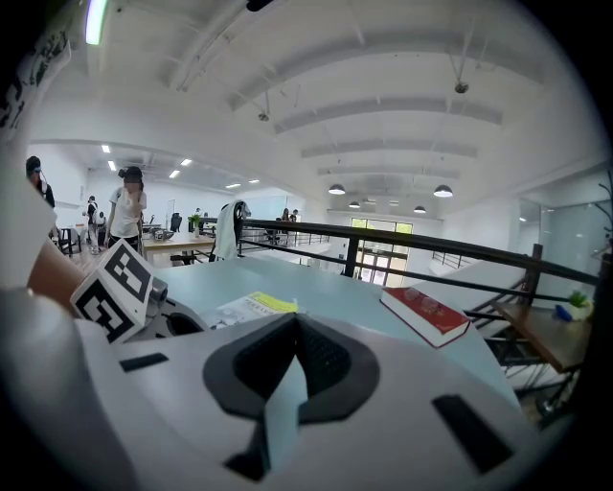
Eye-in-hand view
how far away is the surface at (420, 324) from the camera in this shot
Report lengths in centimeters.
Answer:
Somewhere near 29 centimeters.
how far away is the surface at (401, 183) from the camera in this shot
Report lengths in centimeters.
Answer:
Somewhere near 471 centimeters.
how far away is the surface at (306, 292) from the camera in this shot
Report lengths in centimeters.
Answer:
Somewhere near 55 centimeters.
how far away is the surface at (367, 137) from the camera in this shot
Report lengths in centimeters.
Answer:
Somewhere near 327 centimeters.
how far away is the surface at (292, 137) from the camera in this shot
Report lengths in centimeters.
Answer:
Somewhere near 370 centimeters.
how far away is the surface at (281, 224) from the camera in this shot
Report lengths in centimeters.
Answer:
Somewhere near 116 centimeters.
